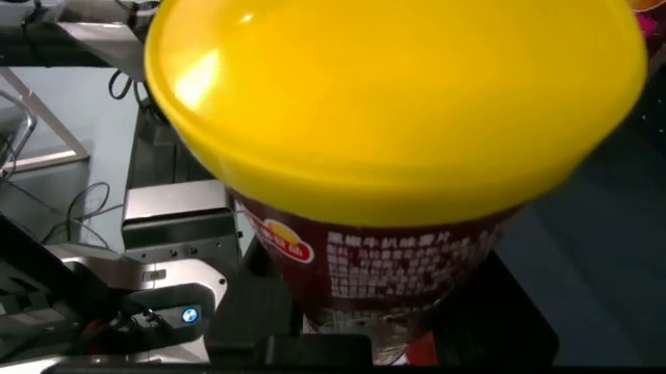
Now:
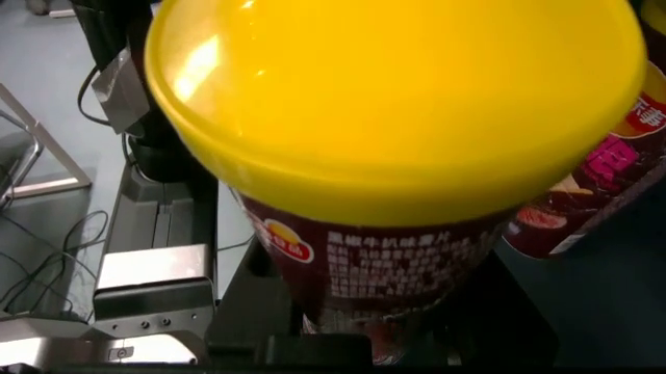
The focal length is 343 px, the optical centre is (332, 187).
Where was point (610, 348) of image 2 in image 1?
[614, 226]
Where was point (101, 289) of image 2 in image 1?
[128, 220]
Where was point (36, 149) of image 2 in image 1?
[29, 123]
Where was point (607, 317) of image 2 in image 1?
[611, 203]
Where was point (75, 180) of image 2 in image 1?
[73, 152]
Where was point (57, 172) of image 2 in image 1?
[54, 146]
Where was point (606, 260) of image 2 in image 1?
[610, 159]
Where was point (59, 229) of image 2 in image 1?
[63, 199]
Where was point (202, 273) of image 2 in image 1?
[224, 204]
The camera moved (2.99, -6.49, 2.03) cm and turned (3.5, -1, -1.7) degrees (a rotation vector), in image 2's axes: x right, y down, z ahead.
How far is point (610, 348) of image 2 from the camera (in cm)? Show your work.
Match in image 1: (614, 226)
Lens distortion: small
Without the rotation = (614, 226) rotated by (-3.5, 1, 1.7) degrees = (625, 257)
Disparity in y = 257 − 348 = -91 px
Pixels from centre = 257 − 187 = 70 px
Depth = (focal length × move down − pixels from centre × move ahead) ÷ disparity = (343 × (-6.49) − 70 × 2.03) ÷ (-91) = (-2226.07 − 142.1) ÷ (-91) = -2368.17 ÷ (-91) = 26.0 cm
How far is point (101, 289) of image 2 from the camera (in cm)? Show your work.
Match in image 1: (128, 220)
Lens distortion: small
Without the rotation = (128, 220) rotated by (-3.5, 1, 1.7) degrees = (133, 235)
Disparity in y = 235 − 289 = -54 px
Pixels from centre = 235 − 187 = 48 px
Depth = (focal length × move down − pixels from centre × move ahead) ÷ disparity = (343 × (-6.49) − 48 × 2.03) ÷ (-54) = (-2226.07 − 97.44) ÷ (-54) = -2323.51 ÷ (-54) = 43.0 cm
